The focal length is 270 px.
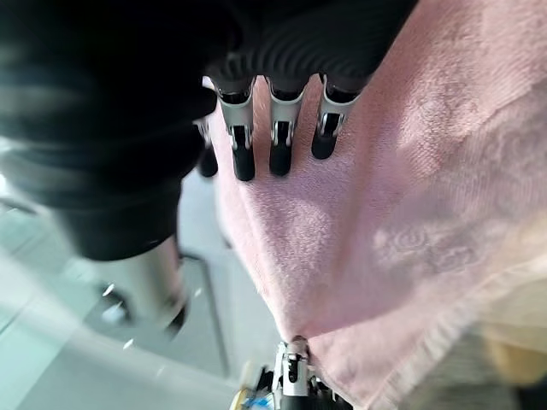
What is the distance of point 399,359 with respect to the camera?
209 millimetres

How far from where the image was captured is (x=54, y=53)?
0.135 feet

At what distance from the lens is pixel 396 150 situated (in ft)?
0.534

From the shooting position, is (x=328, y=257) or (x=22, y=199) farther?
(x=328, y=257)

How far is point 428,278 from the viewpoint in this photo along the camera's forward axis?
0.613ft

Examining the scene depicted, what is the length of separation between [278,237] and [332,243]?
3.7 centimetres

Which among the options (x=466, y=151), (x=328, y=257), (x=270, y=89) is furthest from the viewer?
(x=328, y=257)

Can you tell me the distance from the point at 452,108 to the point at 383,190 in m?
0.055

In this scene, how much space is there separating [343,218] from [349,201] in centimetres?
1.2

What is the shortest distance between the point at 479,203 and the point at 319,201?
0.091m

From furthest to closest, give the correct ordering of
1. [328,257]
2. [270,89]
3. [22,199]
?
[328,257] > [270,89] > [22,199]

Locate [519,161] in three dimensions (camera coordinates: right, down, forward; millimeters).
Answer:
(142, -30, 147)

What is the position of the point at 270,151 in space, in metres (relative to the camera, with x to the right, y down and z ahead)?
(0.006, -0.038, 0.155)

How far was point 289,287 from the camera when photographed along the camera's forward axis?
7.72 inches

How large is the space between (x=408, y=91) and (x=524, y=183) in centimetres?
8.3

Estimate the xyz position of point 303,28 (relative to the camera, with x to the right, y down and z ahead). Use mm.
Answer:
(10, -43, 62)

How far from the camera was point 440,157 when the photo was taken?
0.510ft

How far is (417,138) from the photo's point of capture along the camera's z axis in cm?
15.4

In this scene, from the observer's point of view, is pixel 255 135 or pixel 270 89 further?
pixel 255 135

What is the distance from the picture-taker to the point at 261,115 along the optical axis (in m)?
0.147

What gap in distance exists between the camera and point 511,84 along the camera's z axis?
13.2 centimetres

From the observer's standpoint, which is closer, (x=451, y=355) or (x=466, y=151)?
(x=466, y=151)

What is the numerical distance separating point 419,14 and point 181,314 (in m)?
0.188
